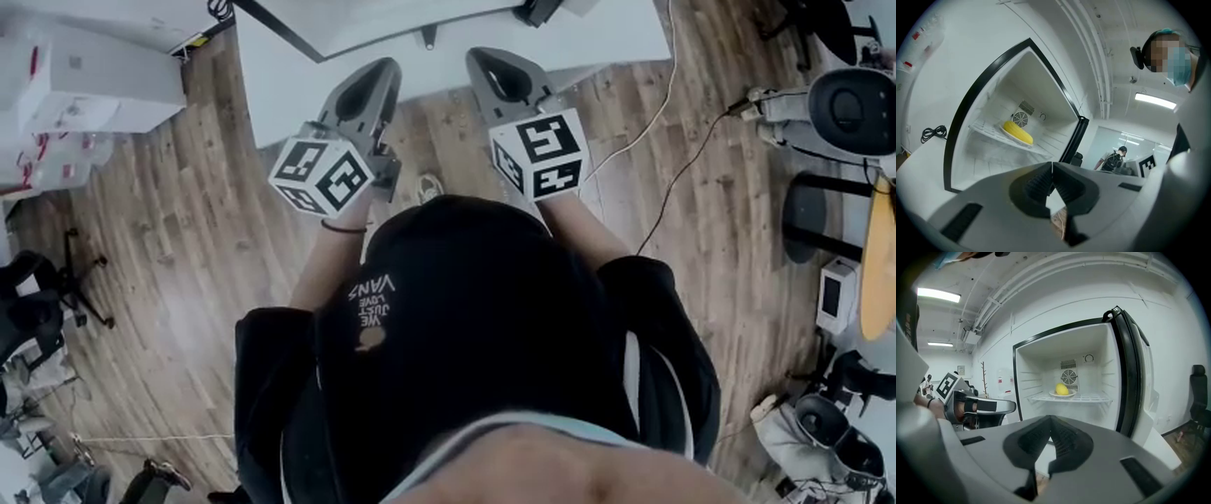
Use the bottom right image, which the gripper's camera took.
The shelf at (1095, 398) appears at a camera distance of 24.7 cm.
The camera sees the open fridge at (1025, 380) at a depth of 35.0 cm.
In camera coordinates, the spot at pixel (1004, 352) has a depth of 140.2 cm.
